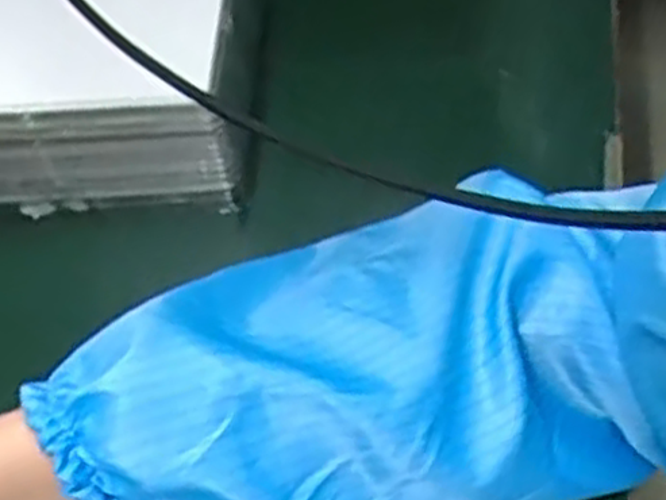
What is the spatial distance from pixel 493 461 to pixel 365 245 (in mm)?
103

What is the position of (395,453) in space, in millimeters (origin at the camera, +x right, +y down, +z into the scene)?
(20, 65, 284)

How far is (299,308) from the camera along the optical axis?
312 millimetres

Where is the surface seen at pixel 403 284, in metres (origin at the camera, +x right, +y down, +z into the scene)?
(0.024, 0.012, 0.312)

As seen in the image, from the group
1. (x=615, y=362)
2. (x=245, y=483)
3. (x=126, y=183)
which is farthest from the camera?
(x=126, y=183)

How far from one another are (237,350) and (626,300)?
0.425 ft

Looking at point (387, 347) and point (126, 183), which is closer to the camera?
point (387, 347)

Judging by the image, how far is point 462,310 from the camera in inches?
11.99

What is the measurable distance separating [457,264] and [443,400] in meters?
0.049

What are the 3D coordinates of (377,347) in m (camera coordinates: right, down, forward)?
(0.015, 0.032, 0.290)

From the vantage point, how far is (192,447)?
0.894 ft

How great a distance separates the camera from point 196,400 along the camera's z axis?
0.275 m

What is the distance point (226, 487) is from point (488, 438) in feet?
0.281

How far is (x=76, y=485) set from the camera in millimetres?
280

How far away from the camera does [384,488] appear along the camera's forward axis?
287 mm

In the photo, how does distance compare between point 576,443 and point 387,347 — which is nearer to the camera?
point 387,347

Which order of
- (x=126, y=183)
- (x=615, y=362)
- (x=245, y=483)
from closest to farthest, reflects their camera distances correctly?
(x=245, y=483), (x=615, y=362), (x=126, y=183)

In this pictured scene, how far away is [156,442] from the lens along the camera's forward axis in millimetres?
274

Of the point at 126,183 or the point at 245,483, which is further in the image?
the point at 126,183

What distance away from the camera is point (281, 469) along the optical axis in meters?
0.279

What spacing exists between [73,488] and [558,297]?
17.0cm

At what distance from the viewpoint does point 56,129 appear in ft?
1.433
